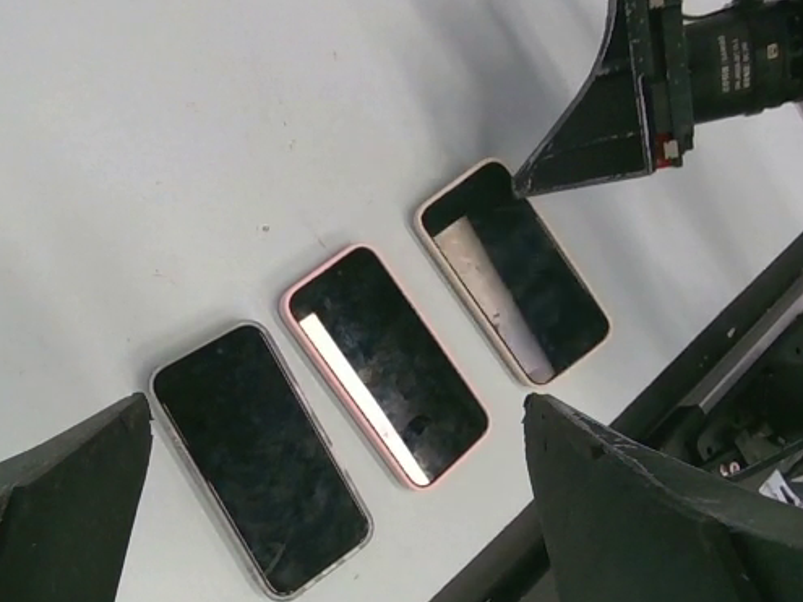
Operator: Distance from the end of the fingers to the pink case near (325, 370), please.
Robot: 22.9 cm
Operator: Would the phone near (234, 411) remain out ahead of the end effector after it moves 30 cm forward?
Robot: No
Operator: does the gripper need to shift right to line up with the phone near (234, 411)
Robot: No
